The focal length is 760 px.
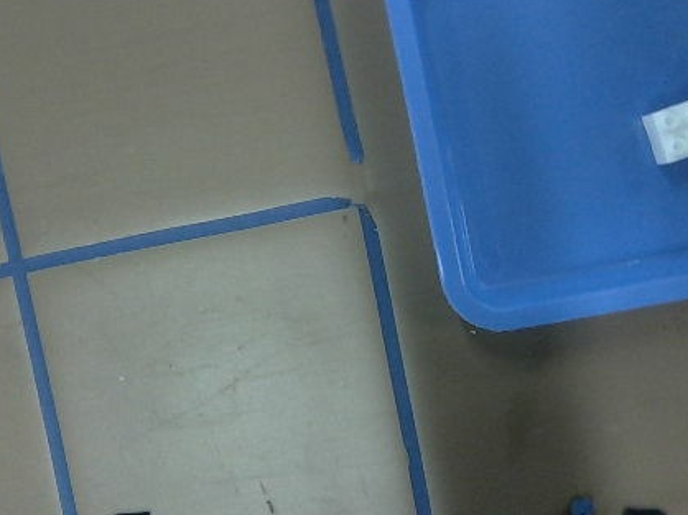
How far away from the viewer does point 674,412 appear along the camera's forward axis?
1.673 feet

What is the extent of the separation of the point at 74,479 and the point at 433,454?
25.0 centimetres

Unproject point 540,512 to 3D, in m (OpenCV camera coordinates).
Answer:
(0.132, 0.171, 0.518)

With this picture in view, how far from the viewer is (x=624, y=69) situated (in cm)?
50.0

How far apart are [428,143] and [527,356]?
160 millimetres

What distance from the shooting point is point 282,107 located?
1.687ft

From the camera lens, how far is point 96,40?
1.698ft

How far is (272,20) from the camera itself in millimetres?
512

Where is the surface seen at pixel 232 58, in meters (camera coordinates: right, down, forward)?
(-0.075, -0.135, 0.514)

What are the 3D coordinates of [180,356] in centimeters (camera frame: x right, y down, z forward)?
(-11.3, 6.8, 52.5)

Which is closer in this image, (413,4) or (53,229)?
(413,4)

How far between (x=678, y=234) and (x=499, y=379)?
0.15 metres

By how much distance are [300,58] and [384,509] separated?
31.1 cm

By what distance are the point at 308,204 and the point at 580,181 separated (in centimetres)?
18.1

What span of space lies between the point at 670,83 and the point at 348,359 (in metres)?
0.28

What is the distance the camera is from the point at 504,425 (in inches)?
20.33

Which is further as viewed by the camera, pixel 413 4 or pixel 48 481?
pixel 48 481

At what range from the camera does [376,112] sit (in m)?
0.51

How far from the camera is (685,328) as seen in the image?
19.95 inches

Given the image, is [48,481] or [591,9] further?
[48,481]

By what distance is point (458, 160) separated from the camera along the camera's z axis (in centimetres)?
50.2
